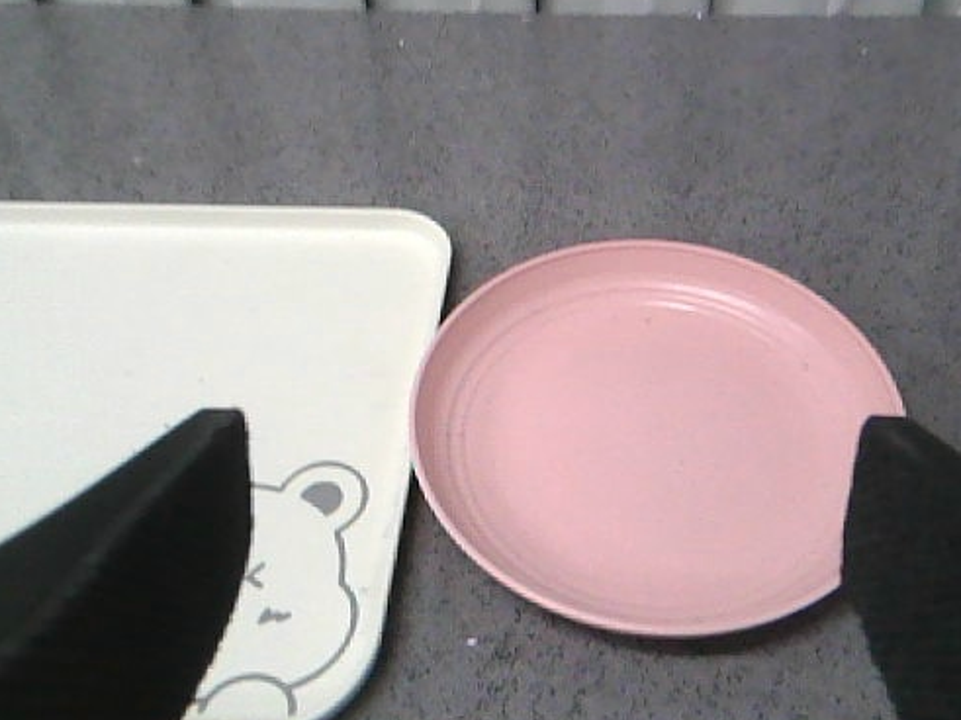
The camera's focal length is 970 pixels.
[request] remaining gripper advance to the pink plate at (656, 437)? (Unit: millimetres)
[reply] Around 249 mm.
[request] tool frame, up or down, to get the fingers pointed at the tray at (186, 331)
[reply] Down.
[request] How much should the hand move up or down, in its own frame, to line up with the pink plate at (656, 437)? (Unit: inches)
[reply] Down: 6.0 in.
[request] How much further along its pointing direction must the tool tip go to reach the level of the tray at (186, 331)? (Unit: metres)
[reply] Around 0.312 m.
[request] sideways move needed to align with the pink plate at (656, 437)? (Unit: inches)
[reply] Right: 1.8 in.
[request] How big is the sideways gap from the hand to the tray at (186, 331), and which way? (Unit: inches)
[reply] Left: 6.6 in.
